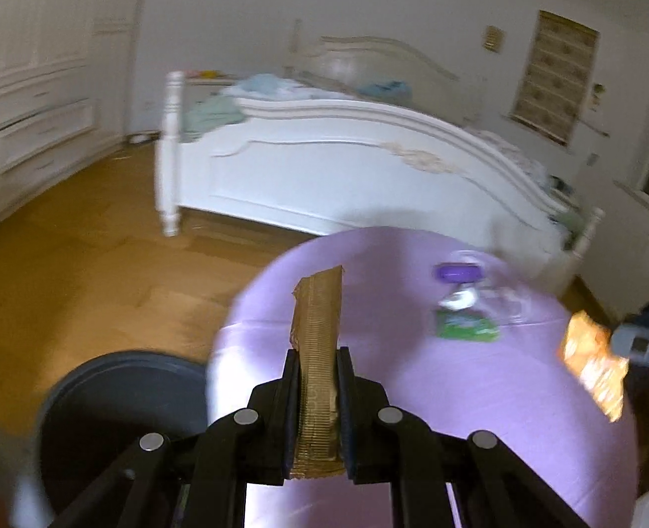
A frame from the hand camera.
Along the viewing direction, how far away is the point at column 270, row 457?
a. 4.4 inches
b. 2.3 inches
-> b
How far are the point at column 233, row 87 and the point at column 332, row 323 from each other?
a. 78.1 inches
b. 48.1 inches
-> b
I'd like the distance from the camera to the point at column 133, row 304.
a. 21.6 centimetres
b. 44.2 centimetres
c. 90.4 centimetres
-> c
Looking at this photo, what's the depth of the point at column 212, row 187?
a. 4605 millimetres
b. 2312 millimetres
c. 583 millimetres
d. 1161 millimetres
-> d
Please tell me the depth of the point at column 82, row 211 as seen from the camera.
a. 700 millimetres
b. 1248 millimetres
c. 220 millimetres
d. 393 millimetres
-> b
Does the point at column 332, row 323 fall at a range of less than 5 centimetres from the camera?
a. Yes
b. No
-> b
